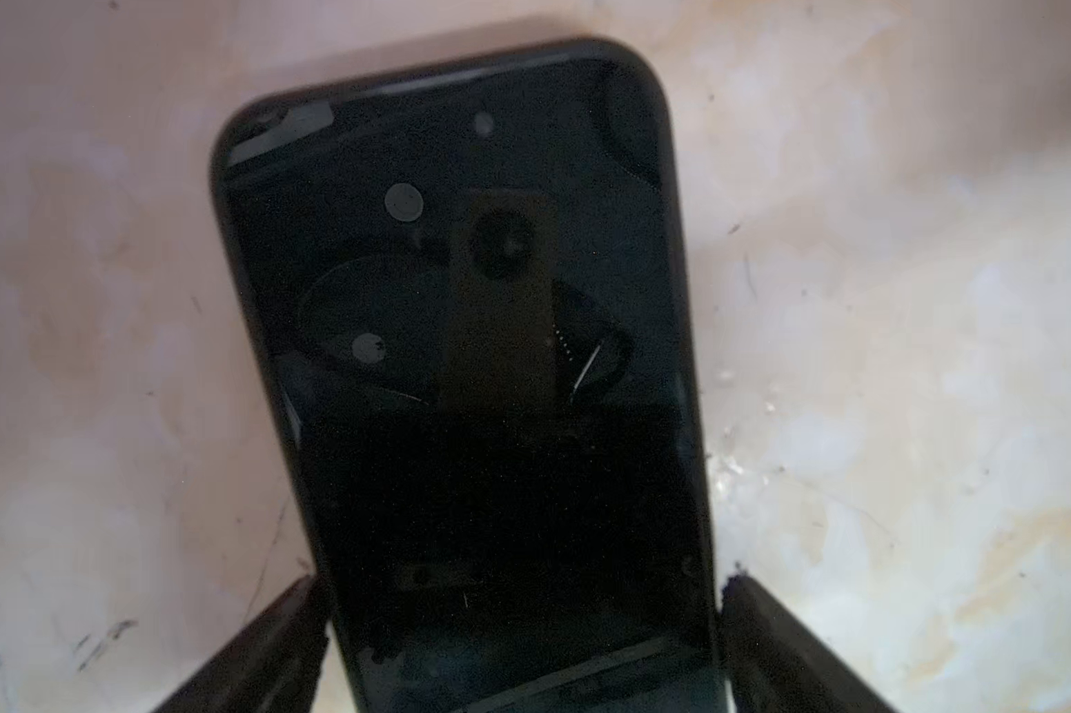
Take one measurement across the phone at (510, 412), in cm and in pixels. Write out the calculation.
Real size ≈ 7.7 cm
Endpoints: (281, 436), (695, 393)
Size in the image = √((695 - 281)² + (436 - 393)²) = 416 px
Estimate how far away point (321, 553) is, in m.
0.088
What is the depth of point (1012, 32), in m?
0.087
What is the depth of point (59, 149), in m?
0.080
